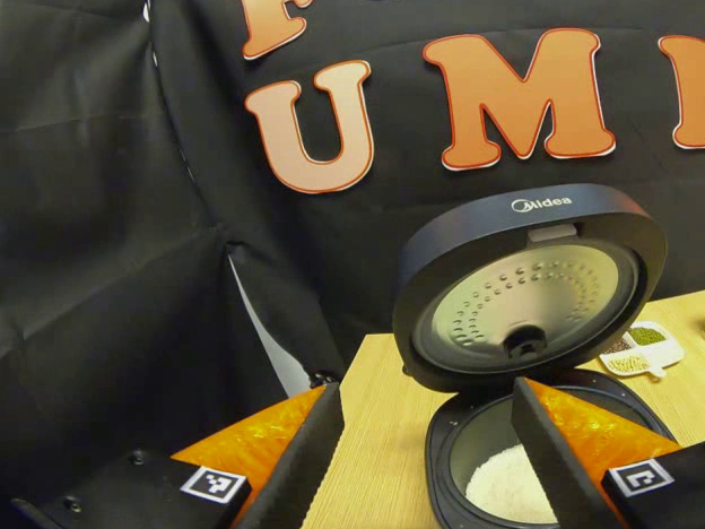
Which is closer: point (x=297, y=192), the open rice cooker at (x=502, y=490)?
The open rice cooker at (x=502, y=490).
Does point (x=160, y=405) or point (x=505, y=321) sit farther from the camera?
Point (x=160, y=405).
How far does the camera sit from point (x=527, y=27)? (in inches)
Approx. 19.0 in.
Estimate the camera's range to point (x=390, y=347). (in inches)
Approx. 31.4 in.
